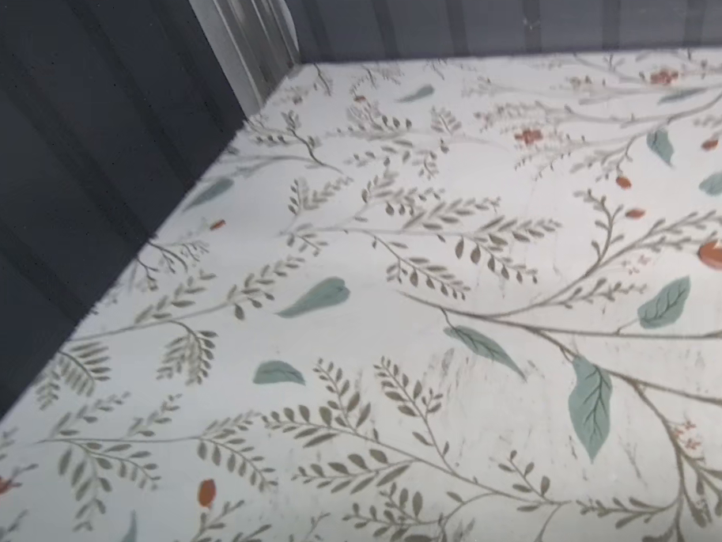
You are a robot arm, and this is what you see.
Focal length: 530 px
The photo places the surface at (508, 235) at a depth of 24.3 cm.
The camera is separated from the surface at (345, 109) by 37.1 cm.
As far as I can tell, the surface at (9, 247) is 33.1 cm from the camera.
Seen from the camera, the surface at (218, 198) lies at a depth of 33.6 cm.
Comparing the surface at (550, 464) and the surface at (5, 166), the smaller distance from the camera belongs to the surface at (550, 464).
As far as I can tell, the surface at (291, 189) is 32.3 cm from the camera.
